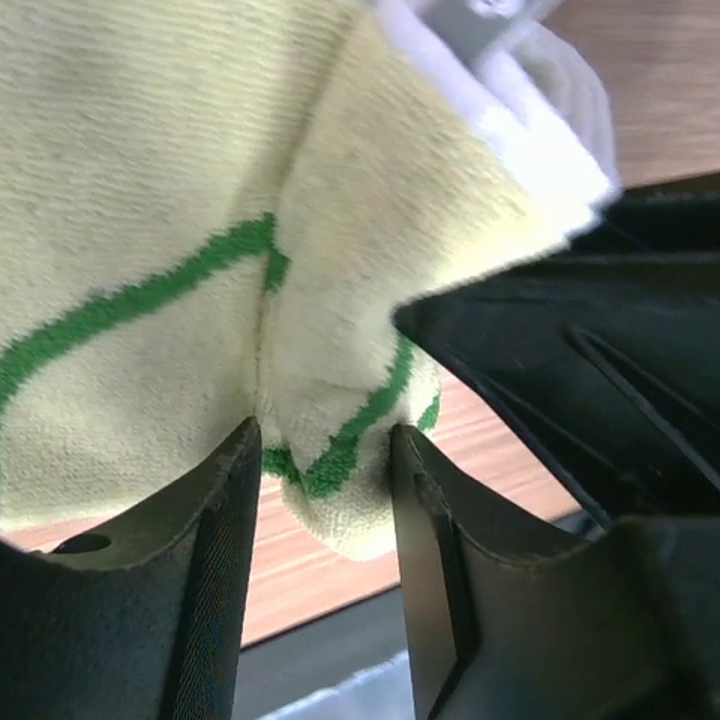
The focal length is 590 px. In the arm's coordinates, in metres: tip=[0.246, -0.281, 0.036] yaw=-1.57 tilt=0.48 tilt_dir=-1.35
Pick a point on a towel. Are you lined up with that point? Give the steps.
Towel: pixel (153, 218)
Spot straight below the gripper: (330, 435)
Offset right in the image ≈ -0.028 m
Offset up in the image ≈ 0.065 m
Image right, in the arm's axes = (cos(yaw), sin(yaw)) = (cos(-1.57), sin(-1.57)) = (0.001, -1.000)
Image up, in the arm's axes = (-sin(yaw), cos(yaw)) = (1.000, 0.001)
Move = offset right × image right + offset up × image up = -0.028 × (0.001, -1.000) + 0.065 × (1.000, 0.001) = (0.065, 0.028) m
Target = tip + move = (0.246, -0.281) + (0.065, 0.028) = (0.311, -0.253) m
Distance to move = √(0.065² + 0.028²) = 0.071 m
Lined up (within 0.02 m)? 0.071 ≥ 0.02, so no
